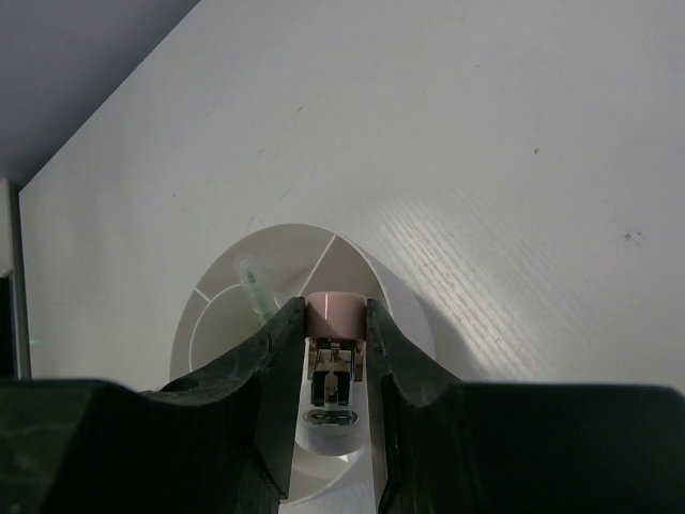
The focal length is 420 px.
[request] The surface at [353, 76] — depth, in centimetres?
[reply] 38.7
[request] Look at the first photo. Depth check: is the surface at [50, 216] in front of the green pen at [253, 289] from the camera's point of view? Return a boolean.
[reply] False
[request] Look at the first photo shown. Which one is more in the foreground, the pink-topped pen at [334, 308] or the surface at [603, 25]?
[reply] pink-topped pen at [334, 308]
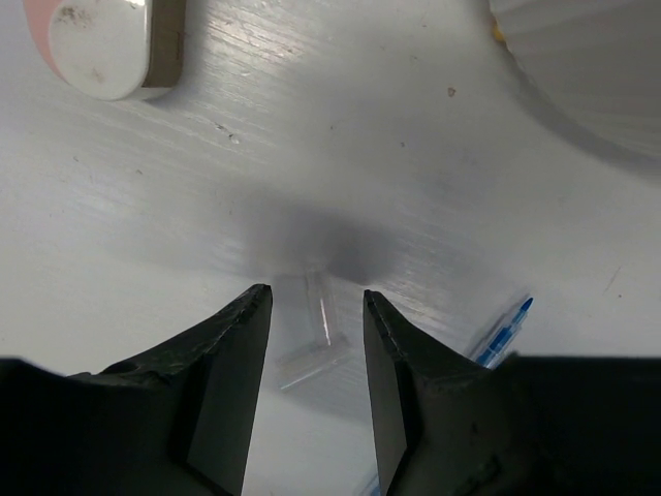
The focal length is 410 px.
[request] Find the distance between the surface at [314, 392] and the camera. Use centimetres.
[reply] 18.0
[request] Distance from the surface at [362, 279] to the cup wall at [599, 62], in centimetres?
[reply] 10.2
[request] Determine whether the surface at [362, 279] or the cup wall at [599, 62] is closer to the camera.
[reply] cup wall at [599, 62]
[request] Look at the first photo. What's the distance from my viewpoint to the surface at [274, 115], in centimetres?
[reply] 42.2
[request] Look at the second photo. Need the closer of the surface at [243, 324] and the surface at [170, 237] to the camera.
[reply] surface at [243, 324]
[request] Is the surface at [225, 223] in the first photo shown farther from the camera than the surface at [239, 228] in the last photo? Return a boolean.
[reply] True
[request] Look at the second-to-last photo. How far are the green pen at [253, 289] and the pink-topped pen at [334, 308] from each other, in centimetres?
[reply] 4.7
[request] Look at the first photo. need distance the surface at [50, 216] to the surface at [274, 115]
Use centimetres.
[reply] 38.2
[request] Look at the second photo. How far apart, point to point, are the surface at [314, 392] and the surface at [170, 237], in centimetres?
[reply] 9.1
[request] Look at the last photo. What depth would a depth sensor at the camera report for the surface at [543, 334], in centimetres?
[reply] 17.1
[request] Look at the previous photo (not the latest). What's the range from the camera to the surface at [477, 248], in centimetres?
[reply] 28.3
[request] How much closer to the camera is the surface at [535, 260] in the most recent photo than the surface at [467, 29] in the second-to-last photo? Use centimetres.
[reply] 18.5
